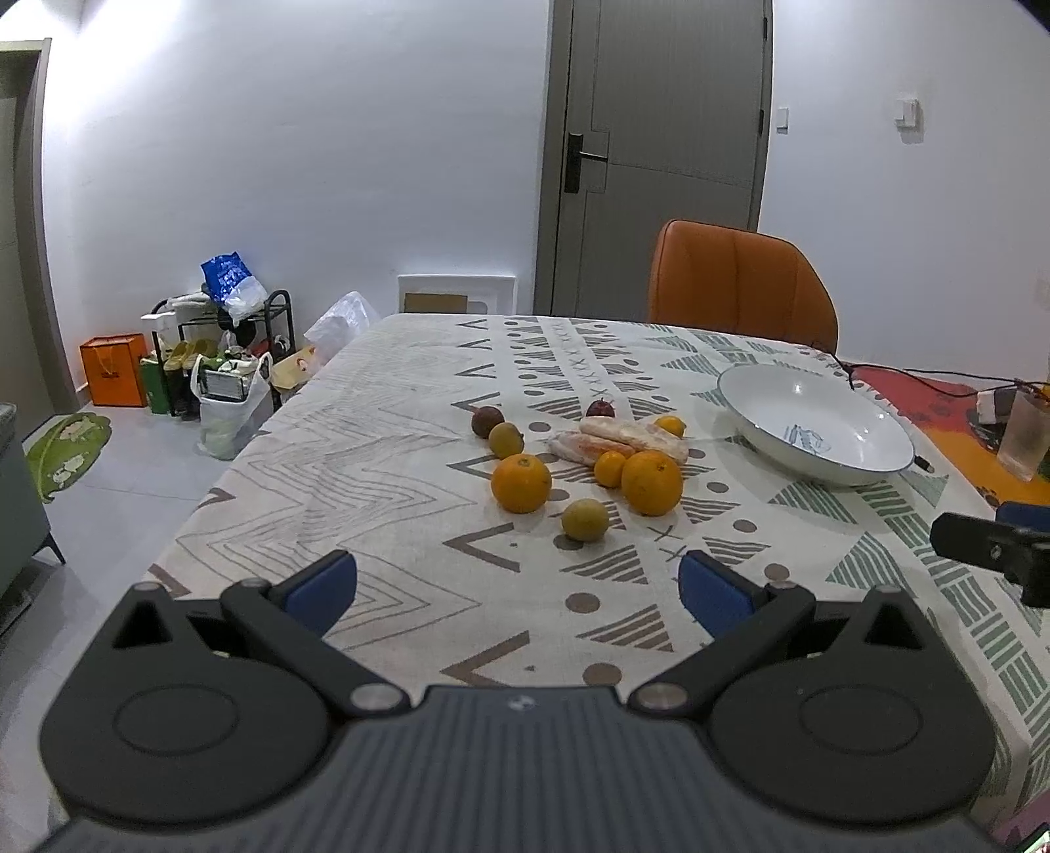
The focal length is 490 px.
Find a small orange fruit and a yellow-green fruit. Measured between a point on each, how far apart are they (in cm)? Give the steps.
Small orange fruit: pixel (519, 484), depth ~ 30.7 cm
Yellow-green fruit: pixel (585, 520), depth ~ 29.1 cm
Offset in the image plane ~ 4.5 cm
Depth offset = 30.7 - 29.1 = 1.6 cm
Total distance = sqrt(offset in the image plane**2 + depth offset**2) = sqrt(4.5**2 + 1.6**2) = 4.8 cm
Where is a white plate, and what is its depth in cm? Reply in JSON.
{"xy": [807, 422], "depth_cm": 44.9}
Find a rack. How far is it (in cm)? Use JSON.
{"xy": [275, 309], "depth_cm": 177.9}
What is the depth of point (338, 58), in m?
1.362
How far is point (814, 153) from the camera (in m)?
1.263
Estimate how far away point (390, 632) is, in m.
0.222
